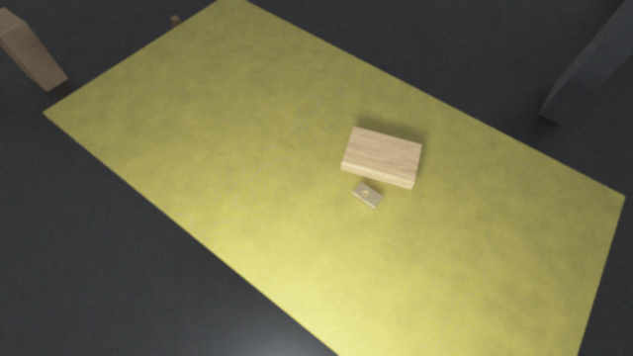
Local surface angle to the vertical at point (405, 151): 90°
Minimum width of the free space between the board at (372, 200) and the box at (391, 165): 0.032 metres
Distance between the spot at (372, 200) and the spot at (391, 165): 0.115 metres
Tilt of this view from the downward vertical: 31°
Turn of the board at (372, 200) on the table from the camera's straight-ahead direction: 56°
